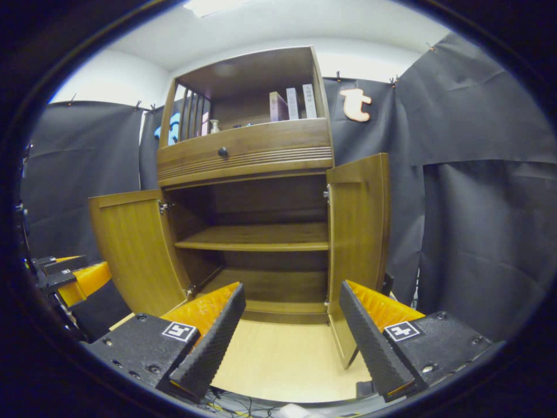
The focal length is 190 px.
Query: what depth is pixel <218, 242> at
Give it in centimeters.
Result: 57.2
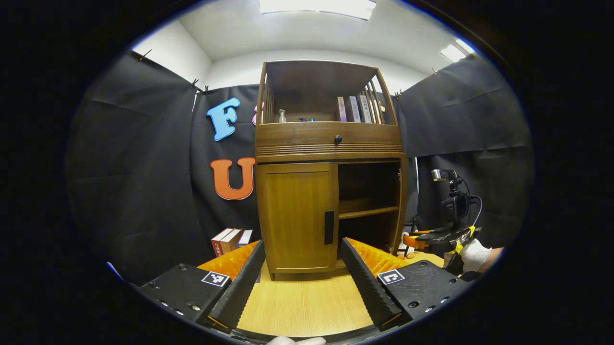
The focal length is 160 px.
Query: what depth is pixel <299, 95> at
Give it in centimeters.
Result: 81.6
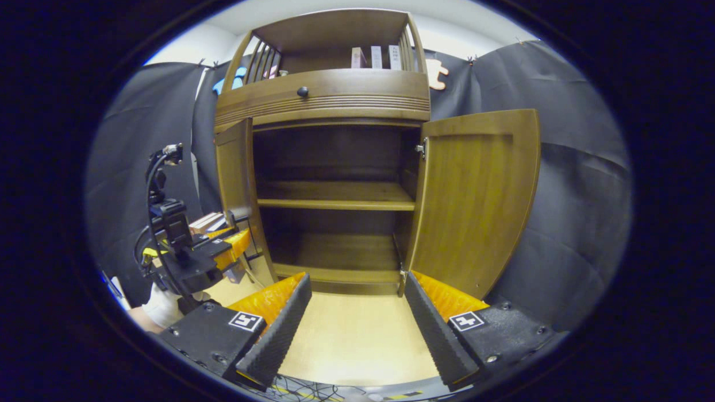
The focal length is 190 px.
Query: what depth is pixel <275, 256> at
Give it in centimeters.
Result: 64.1
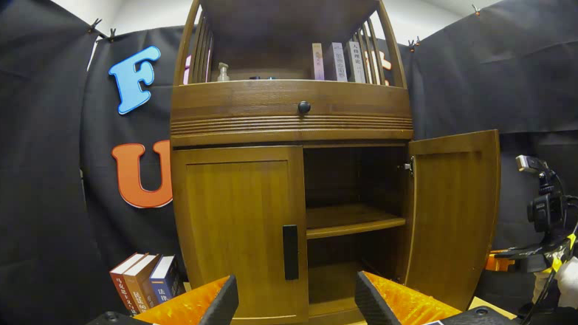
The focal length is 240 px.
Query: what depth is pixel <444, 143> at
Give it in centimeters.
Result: 39.7
